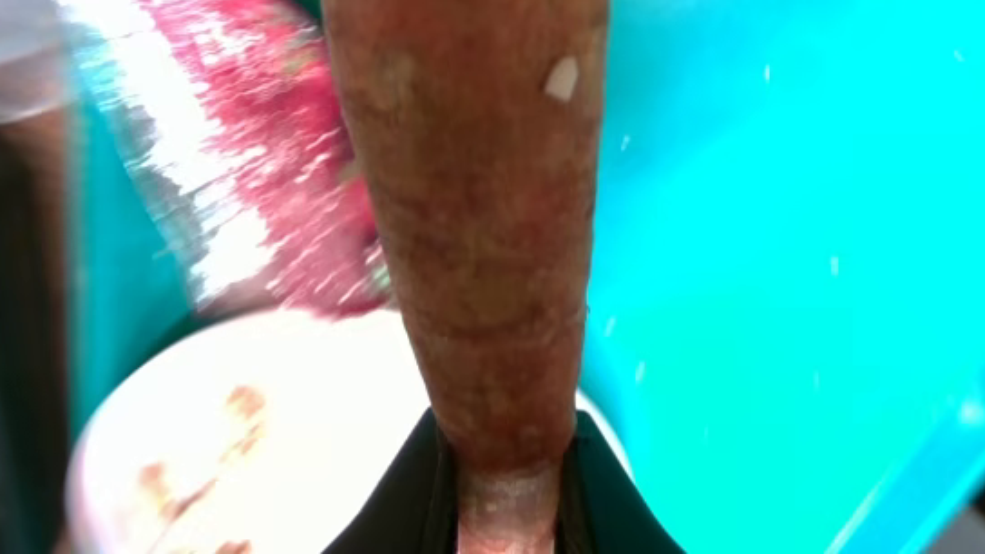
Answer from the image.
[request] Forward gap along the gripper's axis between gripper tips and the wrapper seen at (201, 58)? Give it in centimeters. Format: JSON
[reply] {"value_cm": 5.8}
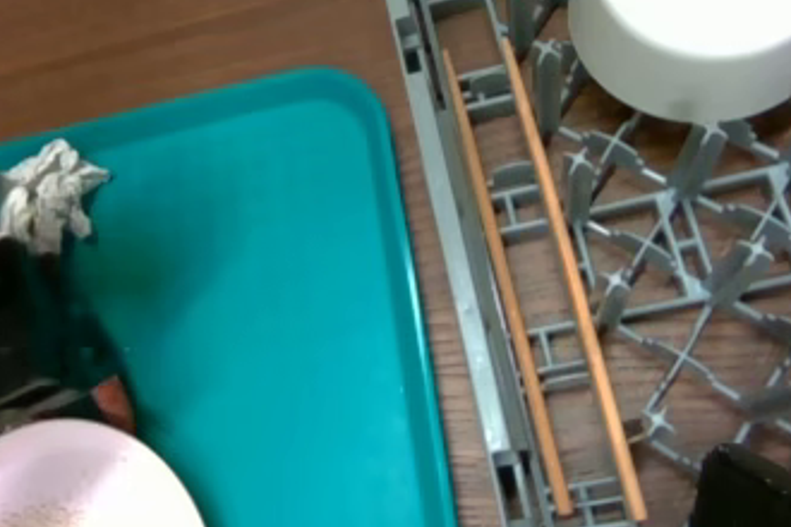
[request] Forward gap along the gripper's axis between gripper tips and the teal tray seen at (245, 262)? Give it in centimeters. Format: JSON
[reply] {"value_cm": 31.4}
